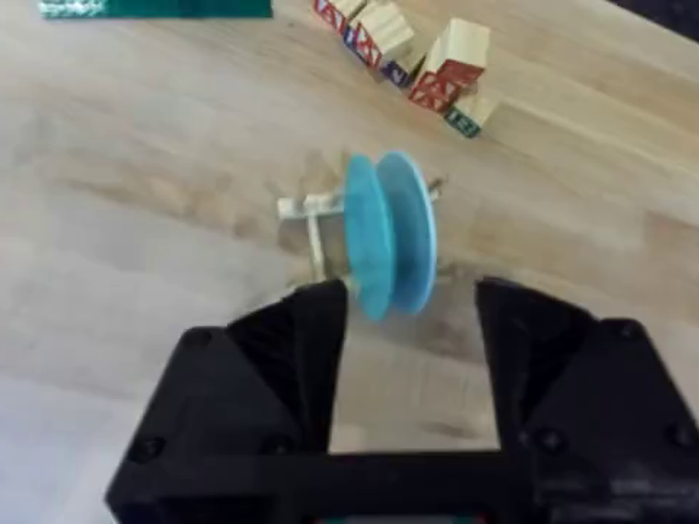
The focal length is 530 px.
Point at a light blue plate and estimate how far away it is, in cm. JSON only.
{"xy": [367, 232], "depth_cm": 35.0}
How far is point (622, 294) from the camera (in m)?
0.484
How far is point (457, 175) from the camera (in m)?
0.453
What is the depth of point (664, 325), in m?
0.494
